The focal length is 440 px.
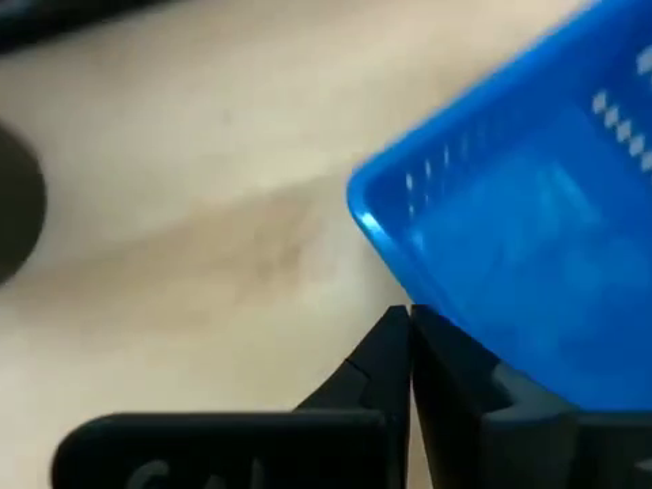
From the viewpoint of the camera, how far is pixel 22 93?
20.2 cm

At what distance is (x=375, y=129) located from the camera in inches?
7.20

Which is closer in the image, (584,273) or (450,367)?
(450,367)

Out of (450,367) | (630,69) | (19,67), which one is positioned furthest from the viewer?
(19,67)

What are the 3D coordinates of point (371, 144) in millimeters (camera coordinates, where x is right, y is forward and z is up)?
(19, 182, 41)

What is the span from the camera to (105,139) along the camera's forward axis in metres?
0.196

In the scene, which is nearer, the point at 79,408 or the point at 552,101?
the point at 552,101

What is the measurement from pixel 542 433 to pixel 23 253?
20.7 centimetres

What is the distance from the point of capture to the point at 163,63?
198 millimetres

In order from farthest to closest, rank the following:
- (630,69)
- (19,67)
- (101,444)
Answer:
(19,67)
(630,69)
(101,444)

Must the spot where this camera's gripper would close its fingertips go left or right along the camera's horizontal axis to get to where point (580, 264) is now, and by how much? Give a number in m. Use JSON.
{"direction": "right", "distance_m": 0.075}

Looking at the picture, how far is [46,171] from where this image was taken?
197 mm

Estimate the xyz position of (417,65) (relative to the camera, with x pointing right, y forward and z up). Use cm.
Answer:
(3.9, 18.5, 7.6)

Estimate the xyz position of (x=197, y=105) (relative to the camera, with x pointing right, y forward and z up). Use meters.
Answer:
(-0.054, 0.193, 0.059)

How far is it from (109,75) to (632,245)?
0.225m

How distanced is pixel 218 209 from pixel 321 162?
47mm

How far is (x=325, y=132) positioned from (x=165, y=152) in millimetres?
68

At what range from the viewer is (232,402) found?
0.176 meters

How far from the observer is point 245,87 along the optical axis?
192 mm

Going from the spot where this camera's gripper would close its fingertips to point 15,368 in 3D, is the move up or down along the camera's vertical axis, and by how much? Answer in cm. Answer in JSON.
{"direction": "down", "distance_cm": 3.0}

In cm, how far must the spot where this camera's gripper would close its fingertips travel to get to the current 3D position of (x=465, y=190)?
7.7

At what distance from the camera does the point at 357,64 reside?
0.616ft

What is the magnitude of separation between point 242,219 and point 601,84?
0.146m

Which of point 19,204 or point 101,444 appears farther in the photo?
point 19,204

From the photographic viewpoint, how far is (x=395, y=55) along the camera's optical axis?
18.7 centimetres

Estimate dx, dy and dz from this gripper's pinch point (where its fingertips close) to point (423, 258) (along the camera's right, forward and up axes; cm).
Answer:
(1.6, 5.6, 1.5)

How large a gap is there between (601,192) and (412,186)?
0.258 feet
